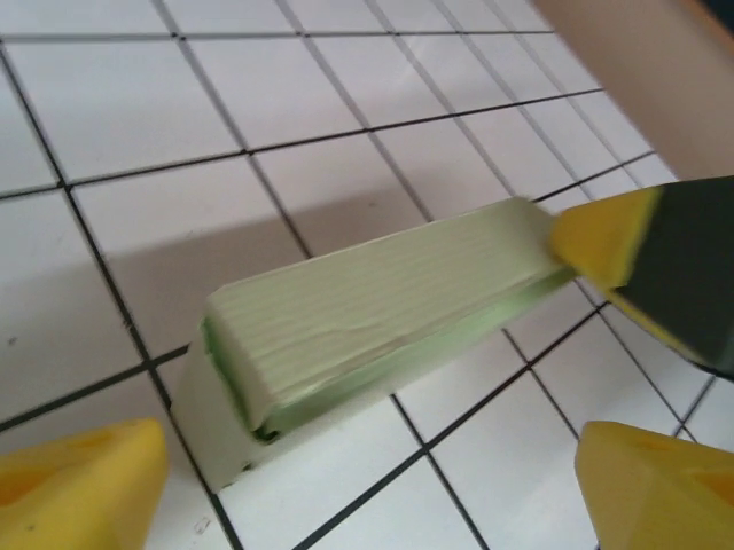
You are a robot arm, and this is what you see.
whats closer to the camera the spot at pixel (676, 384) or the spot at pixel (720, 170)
the spot at pixel (676, 384)
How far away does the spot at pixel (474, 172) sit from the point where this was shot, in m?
~0.368 meters
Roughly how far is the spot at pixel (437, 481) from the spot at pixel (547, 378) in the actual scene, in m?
~0.112 meters
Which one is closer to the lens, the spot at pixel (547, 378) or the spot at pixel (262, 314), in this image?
the spot at pixel (262, 314)
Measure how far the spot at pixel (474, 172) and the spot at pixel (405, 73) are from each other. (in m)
~0.109 meters
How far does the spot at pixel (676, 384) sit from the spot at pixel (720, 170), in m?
~0.335 meters
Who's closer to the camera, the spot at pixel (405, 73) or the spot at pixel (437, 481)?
the spot at pixel (437, 481)
